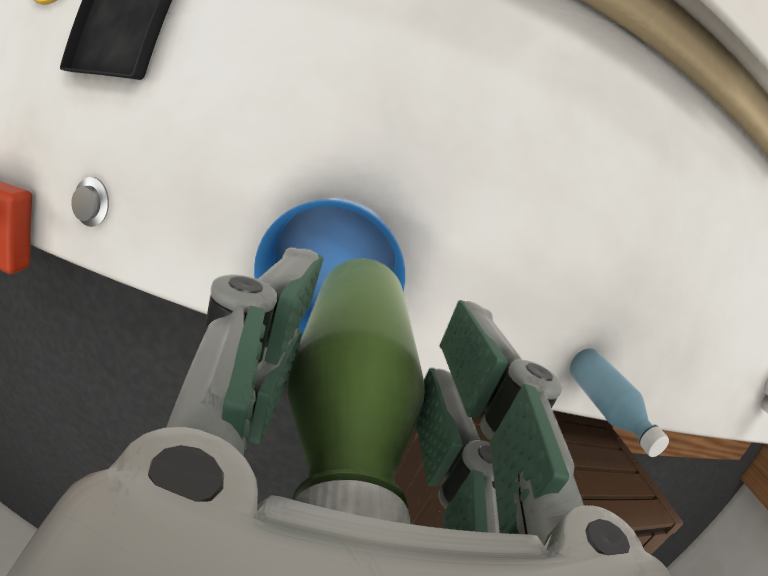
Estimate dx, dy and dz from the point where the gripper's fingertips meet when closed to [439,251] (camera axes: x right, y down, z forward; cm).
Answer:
(5.7, -5.9, 23.1)

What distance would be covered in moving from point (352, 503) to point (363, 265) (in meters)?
0.151

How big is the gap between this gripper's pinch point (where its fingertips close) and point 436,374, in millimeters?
30

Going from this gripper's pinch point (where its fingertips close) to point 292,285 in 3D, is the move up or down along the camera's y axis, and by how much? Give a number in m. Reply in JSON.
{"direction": "up", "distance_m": 0.025}

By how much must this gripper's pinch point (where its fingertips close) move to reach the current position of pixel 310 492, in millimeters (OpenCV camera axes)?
(-12, 23, -50)

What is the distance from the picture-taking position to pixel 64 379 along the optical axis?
1295 millimetres

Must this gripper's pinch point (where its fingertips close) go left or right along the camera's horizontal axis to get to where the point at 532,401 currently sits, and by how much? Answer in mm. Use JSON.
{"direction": "right", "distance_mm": 38}

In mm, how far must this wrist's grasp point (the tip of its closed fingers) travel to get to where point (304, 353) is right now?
24

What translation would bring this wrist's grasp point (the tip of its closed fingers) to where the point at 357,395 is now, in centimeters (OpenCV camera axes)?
(-0.3, 0.7, -1.9)

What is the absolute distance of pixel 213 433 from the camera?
47mm

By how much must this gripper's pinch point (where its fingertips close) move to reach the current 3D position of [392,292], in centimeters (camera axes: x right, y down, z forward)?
(0.9, -2.2, 6.0)

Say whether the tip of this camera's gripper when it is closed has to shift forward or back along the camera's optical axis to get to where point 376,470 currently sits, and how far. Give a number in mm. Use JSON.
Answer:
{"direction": "back", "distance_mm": 38}

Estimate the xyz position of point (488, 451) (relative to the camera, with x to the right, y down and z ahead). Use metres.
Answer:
(0.031, 0.049, 0.103)

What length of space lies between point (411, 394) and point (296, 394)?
38 millimetres

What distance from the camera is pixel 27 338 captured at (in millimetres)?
1227

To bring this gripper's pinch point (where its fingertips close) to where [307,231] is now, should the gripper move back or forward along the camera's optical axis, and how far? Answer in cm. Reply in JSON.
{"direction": "forward", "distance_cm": 21.8}

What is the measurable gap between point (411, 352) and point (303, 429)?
49 mm

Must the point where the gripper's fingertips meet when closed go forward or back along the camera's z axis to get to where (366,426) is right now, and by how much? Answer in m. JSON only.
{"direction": "back", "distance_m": 0.026}

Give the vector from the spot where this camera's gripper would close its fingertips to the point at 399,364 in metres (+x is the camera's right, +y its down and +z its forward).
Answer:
(0.010, 0.001, -0.002)

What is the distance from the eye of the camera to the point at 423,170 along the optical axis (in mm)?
333
